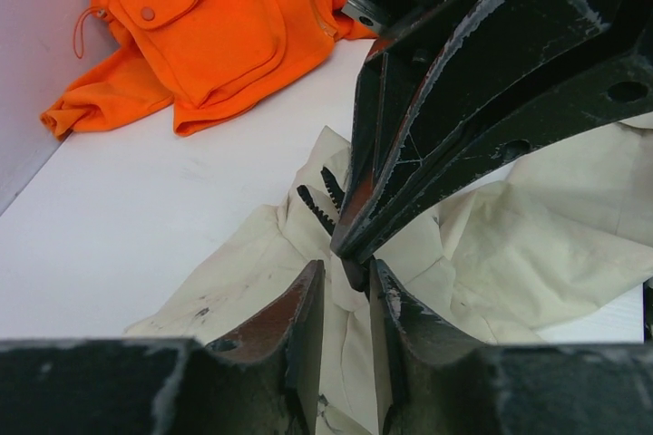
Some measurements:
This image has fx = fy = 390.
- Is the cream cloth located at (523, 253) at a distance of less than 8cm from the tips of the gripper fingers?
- no
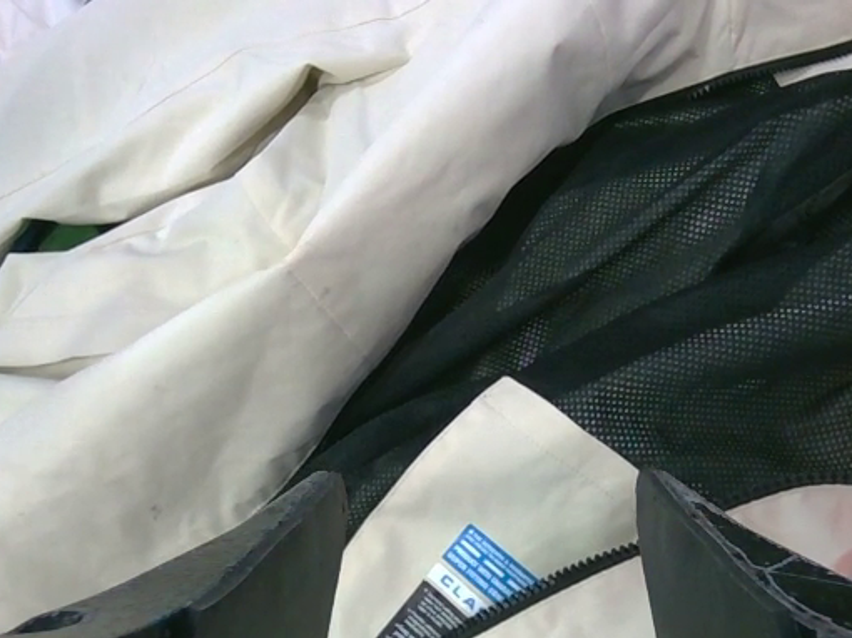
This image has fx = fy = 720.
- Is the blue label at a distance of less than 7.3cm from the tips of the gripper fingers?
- no
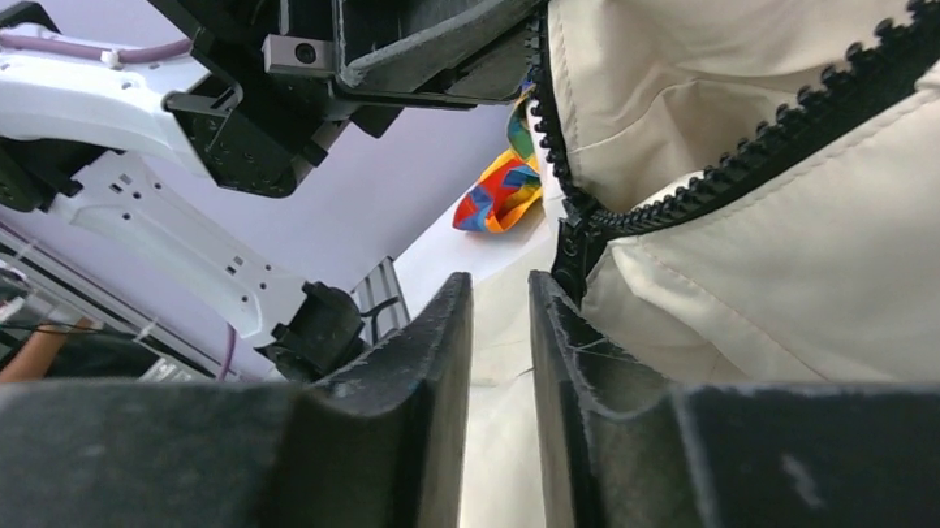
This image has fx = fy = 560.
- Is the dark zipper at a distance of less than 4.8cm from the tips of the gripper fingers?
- no
